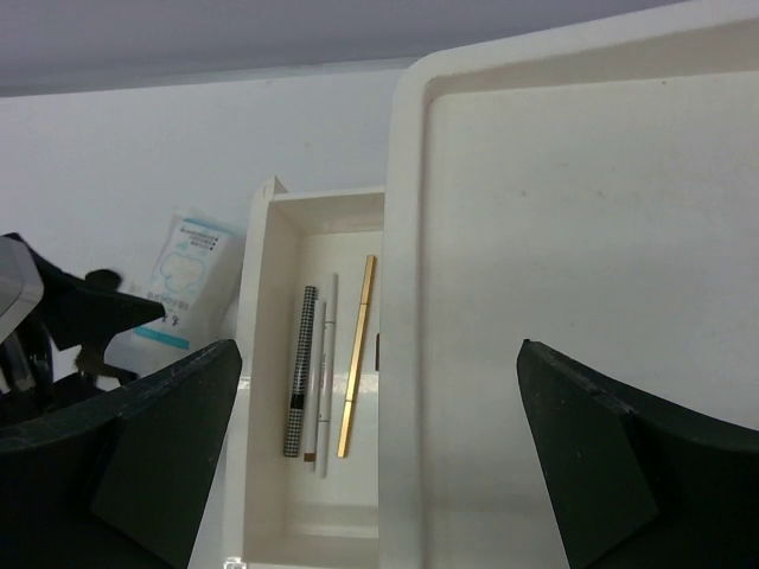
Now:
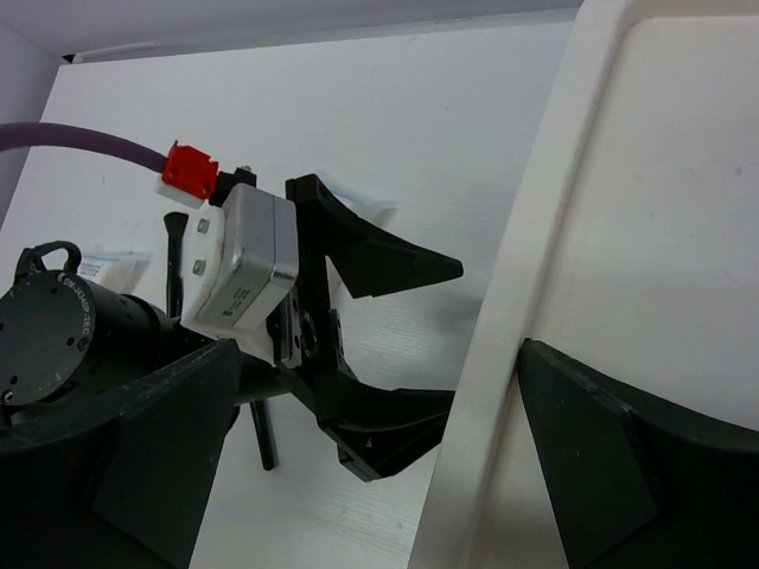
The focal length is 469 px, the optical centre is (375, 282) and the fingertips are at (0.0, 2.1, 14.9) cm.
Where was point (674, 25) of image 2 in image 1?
[458, 95]
